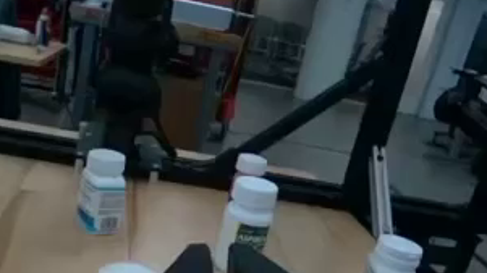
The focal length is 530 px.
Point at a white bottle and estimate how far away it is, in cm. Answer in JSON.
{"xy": [249, 209], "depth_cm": 51.3}
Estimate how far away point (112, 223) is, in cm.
56.9
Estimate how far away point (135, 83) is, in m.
0.70
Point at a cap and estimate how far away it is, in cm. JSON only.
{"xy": [249, 160], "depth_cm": 68.1}
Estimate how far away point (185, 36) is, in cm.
235.8
